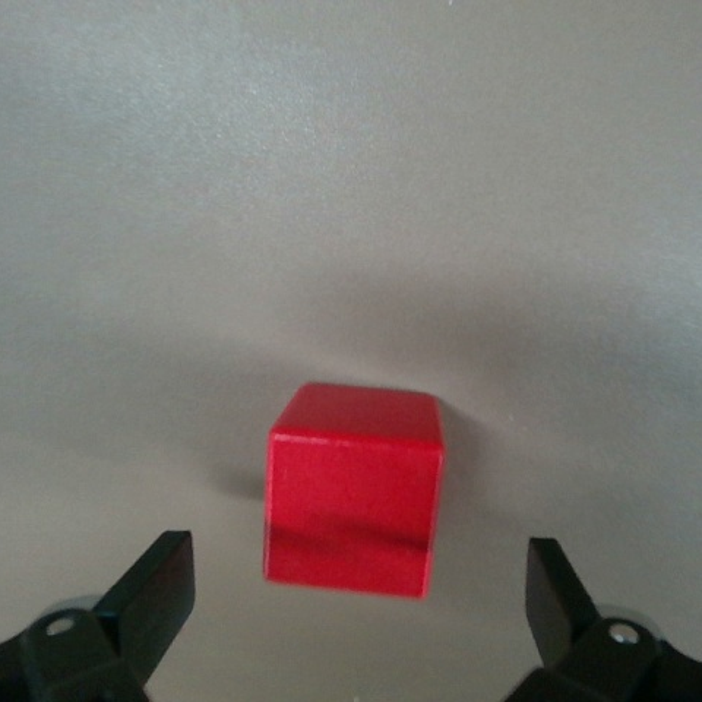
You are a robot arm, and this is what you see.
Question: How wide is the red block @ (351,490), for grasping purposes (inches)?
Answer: 2.0 in

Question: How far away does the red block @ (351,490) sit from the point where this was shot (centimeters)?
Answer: The camera is 16.0 cm from the red block @ (351,490).

